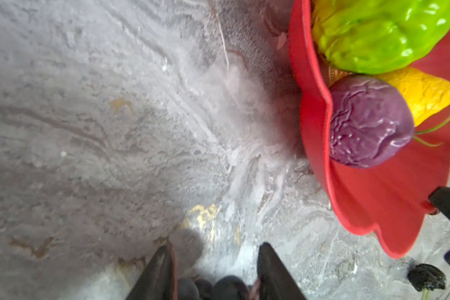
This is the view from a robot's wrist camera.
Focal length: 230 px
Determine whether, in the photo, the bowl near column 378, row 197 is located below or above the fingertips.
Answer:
above
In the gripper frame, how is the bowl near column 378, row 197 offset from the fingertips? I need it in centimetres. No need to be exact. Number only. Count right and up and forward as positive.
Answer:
(14, -4, 8)
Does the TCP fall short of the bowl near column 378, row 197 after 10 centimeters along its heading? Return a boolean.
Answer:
false
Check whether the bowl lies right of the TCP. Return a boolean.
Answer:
true
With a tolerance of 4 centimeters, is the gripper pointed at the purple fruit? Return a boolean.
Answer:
false
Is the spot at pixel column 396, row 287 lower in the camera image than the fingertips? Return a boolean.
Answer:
true
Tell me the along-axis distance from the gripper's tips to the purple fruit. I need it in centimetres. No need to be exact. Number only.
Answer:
6
